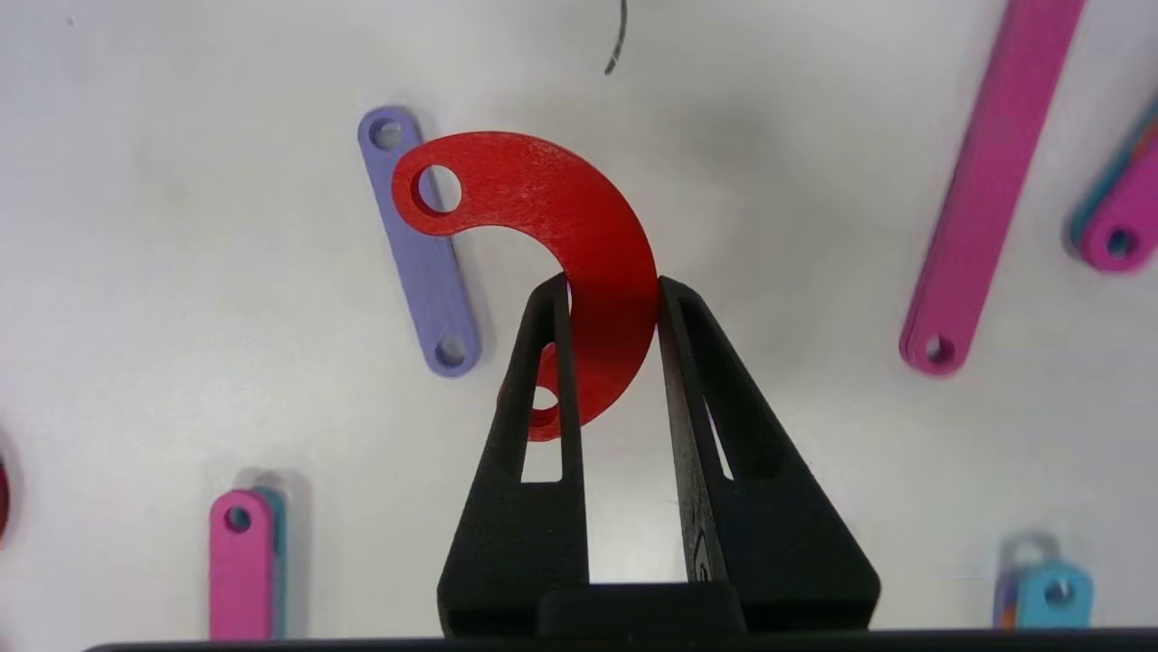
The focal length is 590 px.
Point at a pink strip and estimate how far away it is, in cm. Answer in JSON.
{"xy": [971, 232], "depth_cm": 17.6}
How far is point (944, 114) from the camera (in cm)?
18.1
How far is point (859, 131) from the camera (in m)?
0.183
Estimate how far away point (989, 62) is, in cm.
18.0
